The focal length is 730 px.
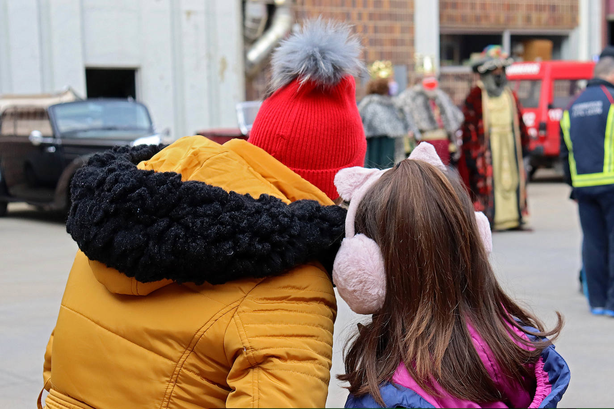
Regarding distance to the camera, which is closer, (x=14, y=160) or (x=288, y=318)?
(x=288, y=318)

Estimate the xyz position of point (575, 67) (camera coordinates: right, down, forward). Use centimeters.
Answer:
(587, -300, 1603)

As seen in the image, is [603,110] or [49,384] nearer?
[49,384]

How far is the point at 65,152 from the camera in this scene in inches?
416

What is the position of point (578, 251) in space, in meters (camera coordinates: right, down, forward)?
(3.05, 0.53, 8.21)

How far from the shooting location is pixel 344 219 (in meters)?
1.66

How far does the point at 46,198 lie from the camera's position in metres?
10.7

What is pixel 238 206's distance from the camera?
148 cm

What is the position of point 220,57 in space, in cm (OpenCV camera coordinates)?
(-185, -315, 1566)

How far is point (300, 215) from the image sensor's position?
1539mm

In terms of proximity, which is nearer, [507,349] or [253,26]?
[507,349]

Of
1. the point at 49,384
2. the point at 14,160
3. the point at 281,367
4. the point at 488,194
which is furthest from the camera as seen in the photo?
the point at 14,160

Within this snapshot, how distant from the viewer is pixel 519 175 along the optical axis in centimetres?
943

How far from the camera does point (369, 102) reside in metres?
9.79

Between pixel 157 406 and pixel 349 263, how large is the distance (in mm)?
503

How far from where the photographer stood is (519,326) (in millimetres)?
1751

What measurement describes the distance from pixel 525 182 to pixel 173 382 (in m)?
8.80

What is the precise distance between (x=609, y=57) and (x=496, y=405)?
464 cm

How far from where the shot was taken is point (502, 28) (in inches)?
775

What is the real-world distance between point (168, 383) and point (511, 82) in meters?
15.8

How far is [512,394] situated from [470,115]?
795 cm

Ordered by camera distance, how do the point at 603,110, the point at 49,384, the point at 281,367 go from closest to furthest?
1. the point at 281,367
2. the point at 49,384
3. the point at 603,110

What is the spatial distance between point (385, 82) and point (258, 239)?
28.7 ft
